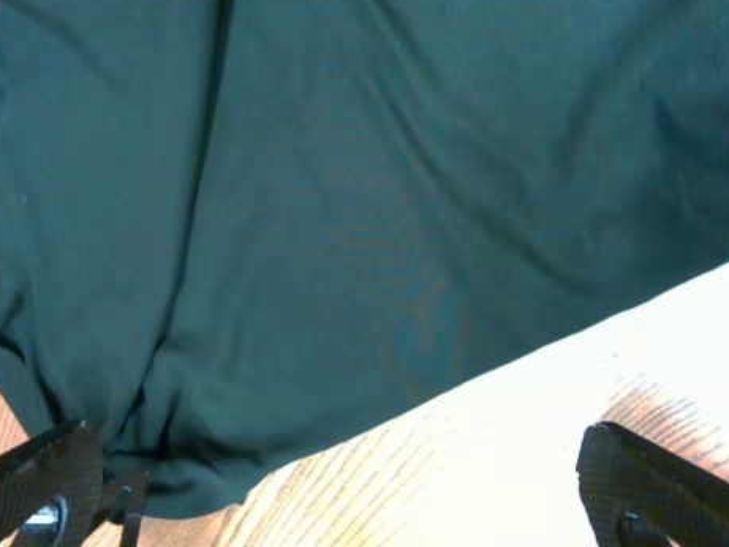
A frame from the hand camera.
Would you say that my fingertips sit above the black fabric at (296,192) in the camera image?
no

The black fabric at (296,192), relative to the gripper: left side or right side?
left

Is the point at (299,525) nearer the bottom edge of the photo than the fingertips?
yes

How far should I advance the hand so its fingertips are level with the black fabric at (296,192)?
about 21.8 centimetres

